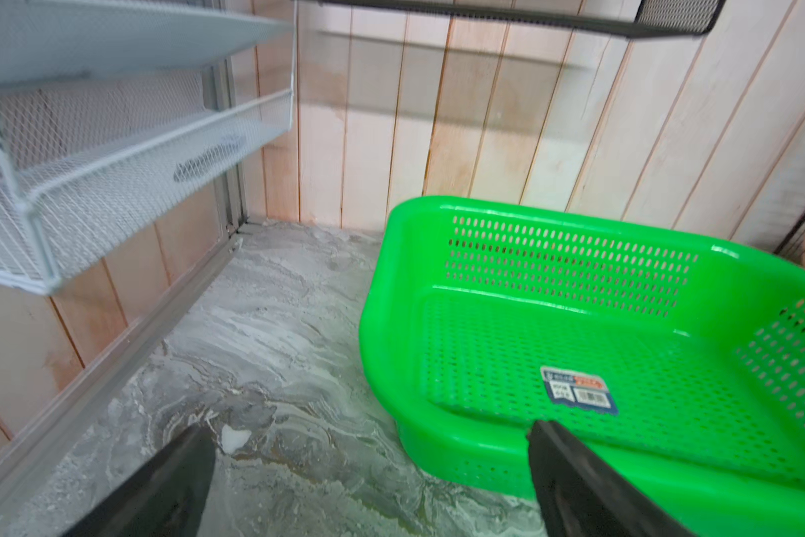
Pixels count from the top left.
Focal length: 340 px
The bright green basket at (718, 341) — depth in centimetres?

32.3 centimeters.

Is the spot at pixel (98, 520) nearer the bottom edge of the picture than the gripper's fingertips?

Yes.

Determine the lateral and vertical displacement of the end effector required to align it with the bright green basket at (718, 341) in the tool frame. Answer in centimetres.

Right: 33.4 centimeters, then down: 13.8 centimeters.

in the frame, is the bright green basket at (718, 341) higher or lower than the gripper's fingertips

Higher.

